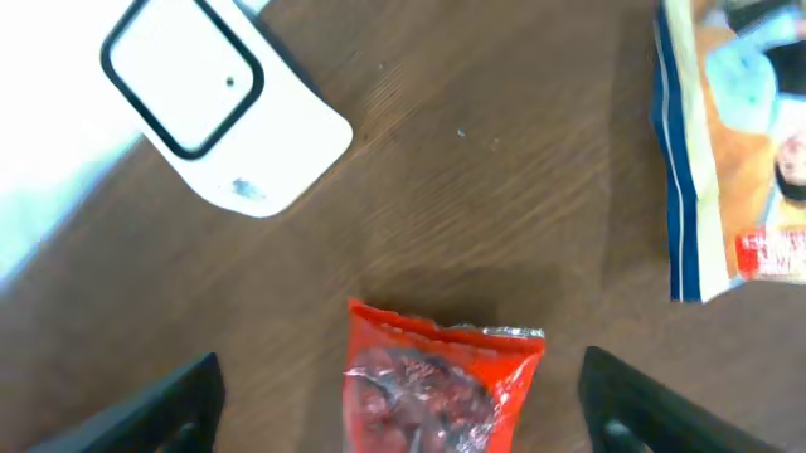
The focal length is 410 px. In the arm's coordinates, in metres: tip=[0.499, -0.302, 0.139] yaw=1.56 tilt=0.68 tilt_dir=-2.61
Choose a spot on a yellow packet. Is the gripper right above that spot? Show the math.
Yellow packet: pixel (738, 150)
Where the gripper would land: (502, 316)
Offset right in the image ≈ 0.099 m
Offset up in the image ≈ 0.072 m
Image right, in the arm's axes = (cos(yaw), sin(yaw)) = (cos(1.56), sin(1.56)) = (0.011, 1.000)
Image up, in the arm's axes = (-sin(yaw), cos(yaw)) = (-1.000, 0.011)
Move = offset right · image right + offset up · image up = 0.099 · (0.011, 1.000) + 0.072 · (-1.000, 0.011) = (-0.071, 0.100) m
Target = tip + move = (0.499, -0.302) + (-0.071, 0.100) = (0.428, -0.202) m
Distance to move = √((-0.071)² + 0.100²) = 0.123 m
Lined up (within 0.02 m)? 0.123 ≥ 0.02, so no
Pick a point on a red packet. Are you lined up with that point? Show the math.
Red packet: pixel (443, 376)
Where the gripper would land: (502, 316)
Offset right in the image ≈ -0.026 m
Offset up in the image ≈ -0.029 m
Image right, in the arm's axes = (cos(yaw), sin(yaw)) = (cos(1.56), sin(1.56)) = (0.011, 1.000)
Image up, in the arm's axes = (-sin(yaw), cos(yaw)) = (-1.000, 0.011)
Move = offset right · image right + offset up · image up = -0.026 · (0.011, 1.000) + (-0.029) · (-1.000, 0.011) = (0.029, -0.026) m
Target = tip + move = (0.499, -0.302) + (0.029, -0.026) = (0.528, -0.328) m
Distance to move = √(0.029² + (-0.026)²) = 0.039 m
Lined up (within 0.02 m)? 0.039 ≥ 0.02, so no
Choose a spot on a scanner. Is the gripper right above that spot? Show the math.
Scanner: pixel (207, 107)
Where the gripper would land: (502, 316)
Offset right in the image ≈ -0.147 m
Offset up in the image ≈ 0.114 m
Image right, in the arm's axes = (cos(yaw), sin(yaw)) = (cos(1.56), sin(1.56)) = (0.011, 1.000)
Image up, in the arm's axes = (-sin(yaw), cos(yaw)) = (-1.000, 0.011)
Move = offset right · image right + offset up · image up = -0.147 · (0.011, 1.000) + 0.114 · (-1.000, 0.011) = (-0.116, -0.146) m
Target = tip + move = (0.499, -0.302) + (-0.116, -0.146) = (0.383, -0.448) m
Distance to move = √((-0.116)² + (-0.146)²) = 0.186 m
Lined up (within 0.02 m)? 0.186 ≥ 0.02, so no
